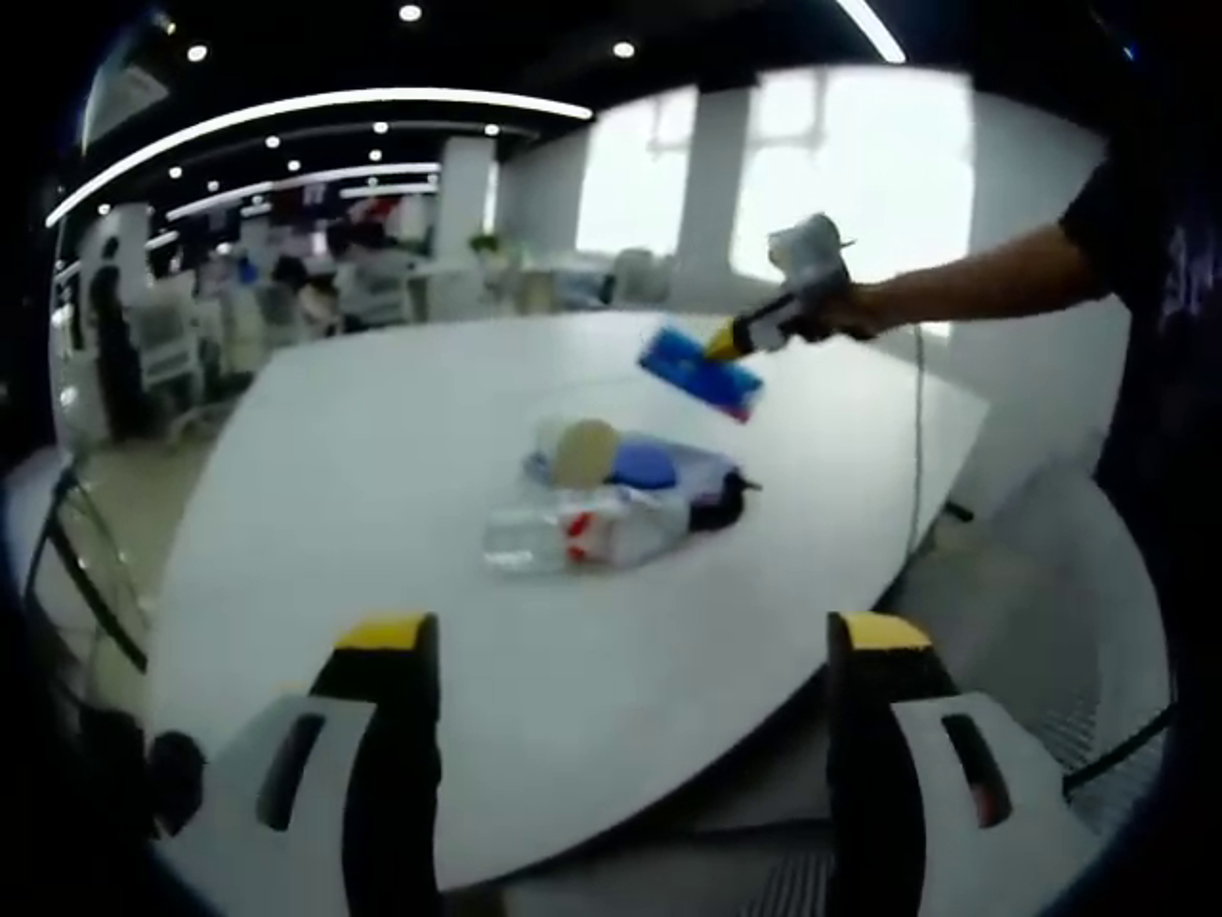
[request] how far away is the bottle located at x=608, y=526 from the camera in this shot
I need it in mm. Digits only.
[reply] 316
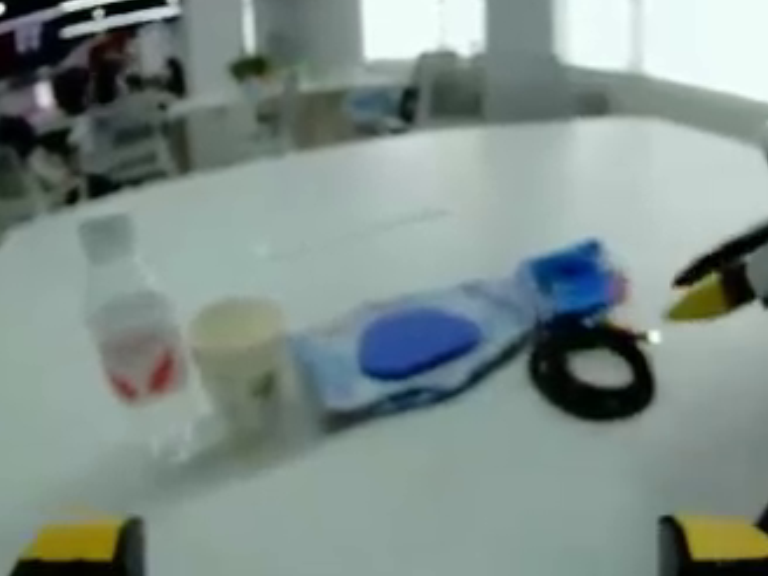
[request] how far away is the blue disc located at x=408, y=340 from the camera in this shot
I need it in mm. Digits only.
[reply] 415
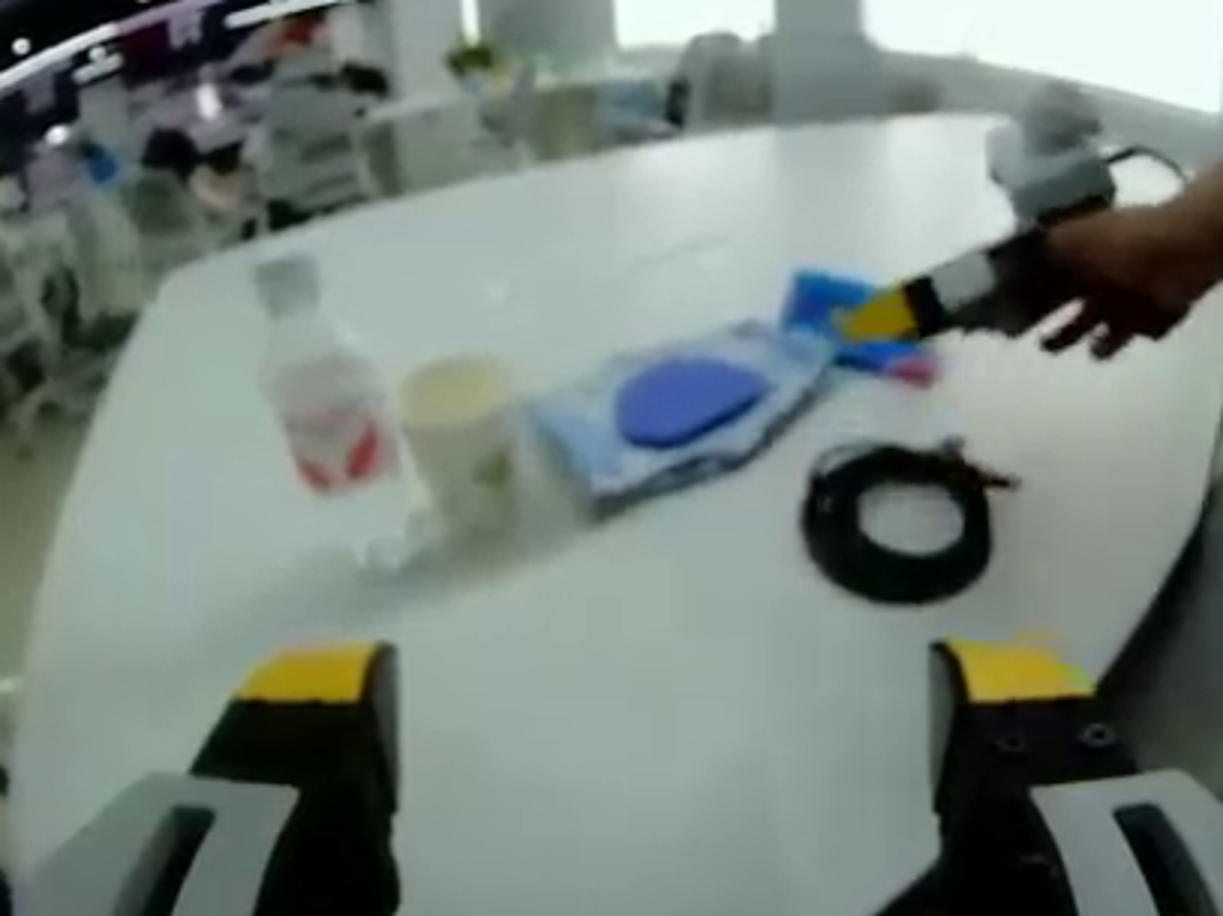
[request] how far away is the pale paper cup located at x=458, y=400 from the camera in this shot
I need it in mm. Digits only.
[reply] 315
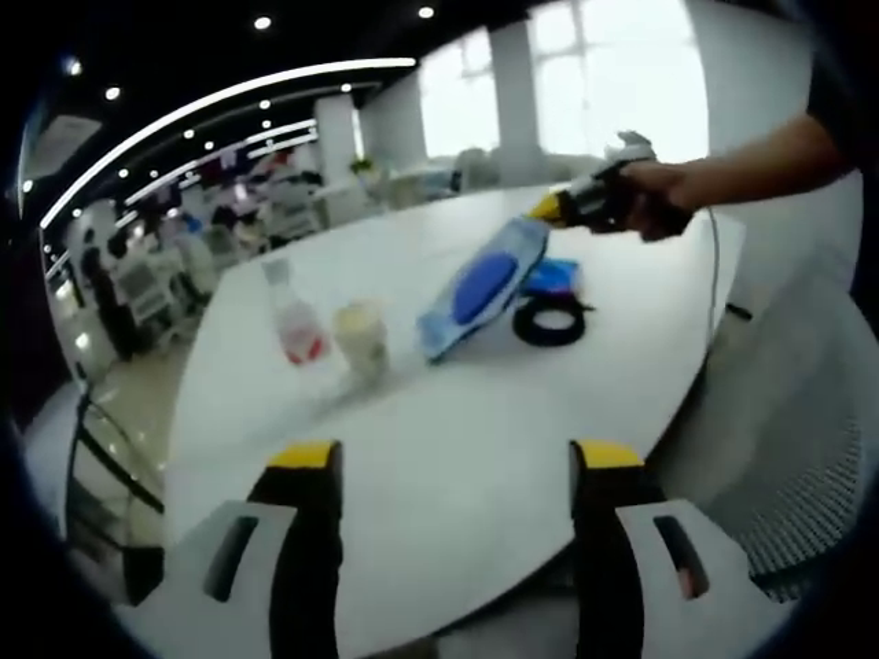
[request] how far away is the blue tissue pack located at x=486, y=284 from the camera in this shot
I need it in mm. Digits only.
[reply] 343
